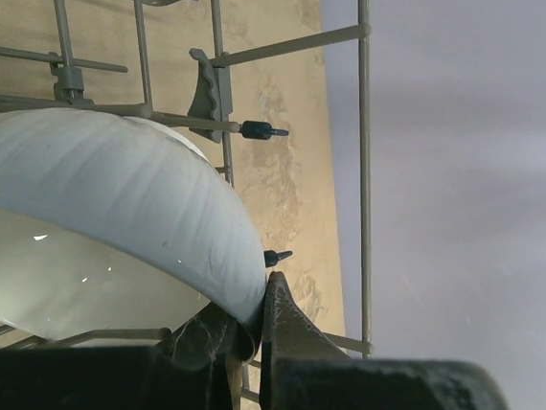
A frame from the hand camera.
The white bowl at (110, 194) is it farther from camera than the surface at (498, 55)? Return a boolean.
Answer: false
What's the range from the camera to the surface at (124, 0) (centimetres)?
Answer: 24.4 centimeters
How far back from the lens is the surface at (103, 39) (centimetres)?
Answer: 23.2 centimeters
